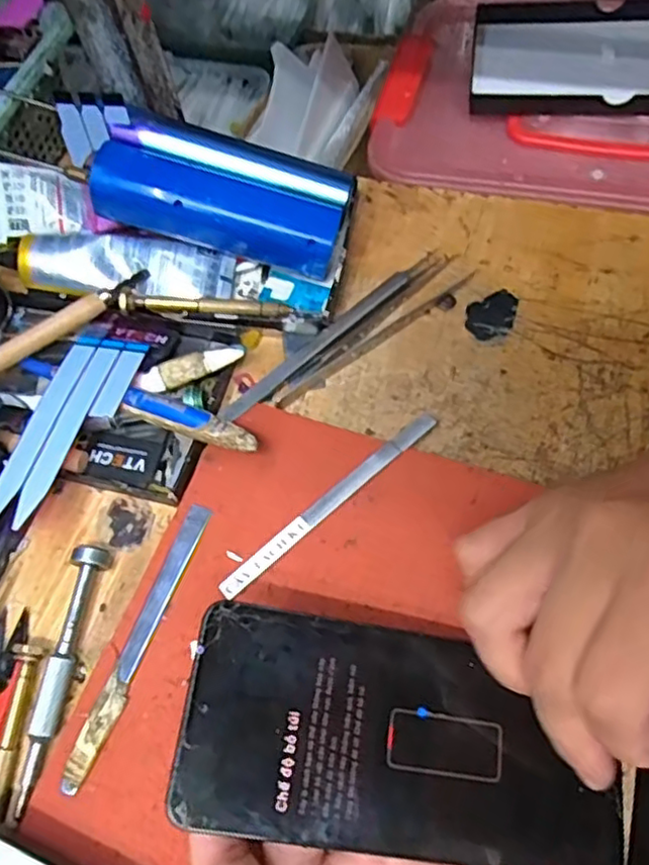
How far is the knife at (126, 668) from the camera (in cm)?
29.4
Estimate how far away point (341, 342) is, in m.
0.351
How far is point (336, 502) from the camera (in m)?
0.315
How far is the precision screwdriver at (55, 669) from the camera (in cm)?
29.0
